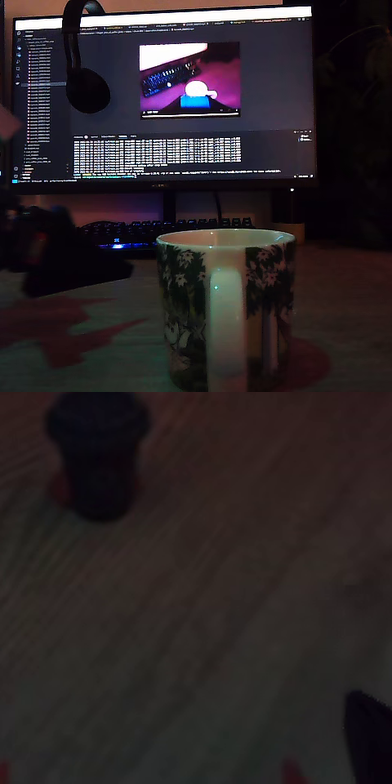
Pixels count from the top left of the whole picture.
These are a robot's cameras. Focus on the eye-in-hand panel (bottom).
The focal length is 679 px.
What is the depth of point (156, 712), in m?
0.177
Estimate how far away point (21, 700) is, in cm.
18.2
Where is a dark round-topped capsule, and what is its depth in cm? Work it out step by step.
Location: (99, 451)
Endpoints: (50, 439), (136, 459)
Span in the image = √((136 - 50)² + (459 - 439)²) = 88 px
Physical span ≈ 2.9 cm
Depth = focal length × physical span / span in the image = 679 × 2.9 / 88 = 22.4 cm
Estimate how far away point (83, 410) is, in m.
0.225
